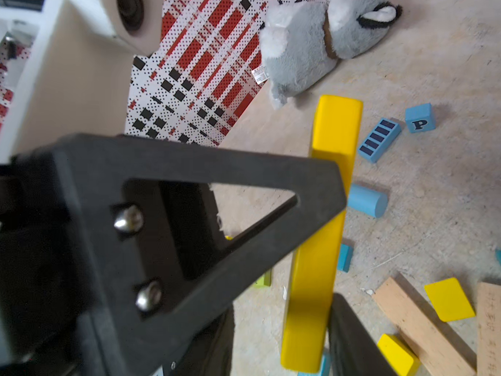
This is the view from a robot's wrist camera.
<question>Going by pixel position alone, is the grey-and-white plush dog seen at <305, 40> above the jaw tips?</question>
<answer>yes</answer>
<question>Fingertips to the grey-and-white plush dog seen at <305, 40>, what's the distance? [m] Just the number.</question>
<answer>0.43</answer>
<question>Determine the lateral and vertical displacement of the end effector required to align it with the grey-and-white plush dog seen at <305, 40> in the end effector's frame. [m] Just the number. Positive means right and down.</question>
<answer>0.04, -0.09</answer>
